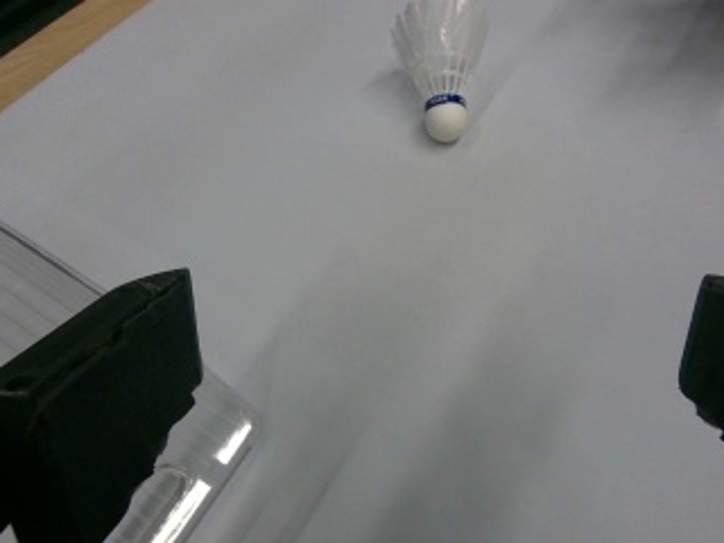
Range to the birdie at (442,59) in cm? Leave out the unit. 29.1
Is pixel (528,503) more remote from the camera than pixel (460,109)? Nope.
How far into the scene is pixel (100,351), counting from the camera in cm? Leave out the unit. 6.7
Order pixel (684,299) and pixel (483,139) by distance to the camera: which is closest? pixel (684,299)
